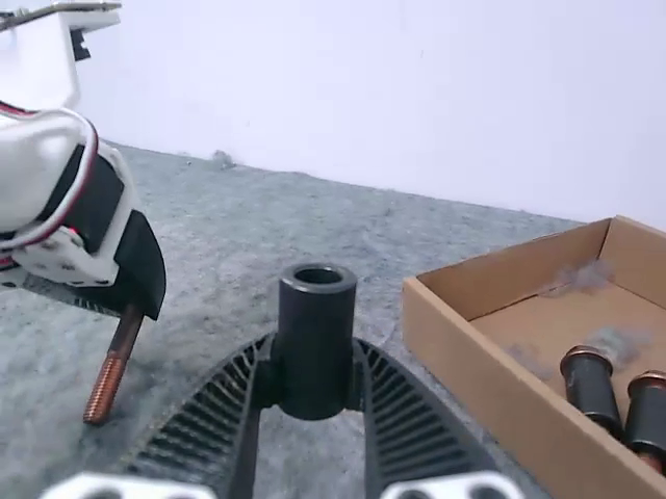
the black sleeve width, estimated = 2.0 centimeters
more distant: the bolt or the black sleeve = the bolt
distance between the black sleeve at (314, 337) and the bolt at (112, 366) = 12.9 centimeters
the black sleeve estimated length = 4.0 centimeters
